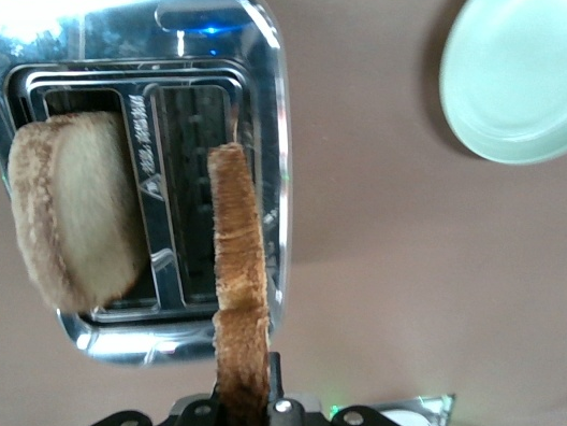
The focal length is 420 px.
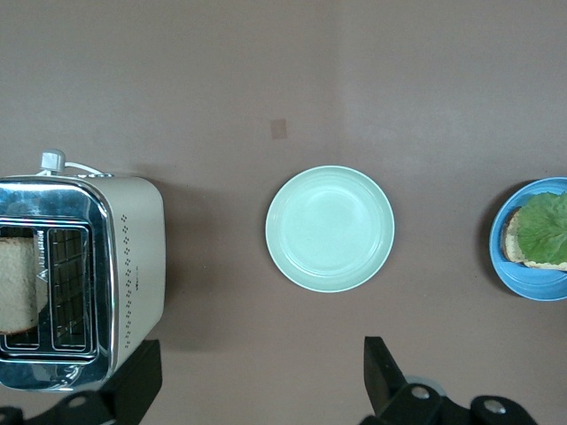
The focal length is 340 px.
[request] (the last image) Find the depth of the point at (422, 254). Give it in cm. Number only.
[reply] 55.8
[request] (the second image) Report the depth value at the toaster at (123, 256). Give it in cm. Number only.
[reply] 39.6
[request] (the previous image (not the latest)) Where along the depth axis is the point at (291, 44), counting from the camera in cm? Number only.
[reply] 37.1
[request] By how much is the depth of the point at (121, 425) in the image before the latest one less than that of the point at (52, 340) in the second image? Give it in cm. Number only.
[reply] 27.7
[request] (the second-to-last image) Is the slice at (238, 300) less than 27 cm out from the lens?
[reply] yes
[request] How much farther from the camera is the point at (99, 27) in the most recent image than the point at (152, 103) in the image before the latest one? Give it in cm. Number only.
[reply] 30.4
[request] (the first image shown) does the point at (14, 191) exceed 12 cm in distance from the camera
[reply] yes
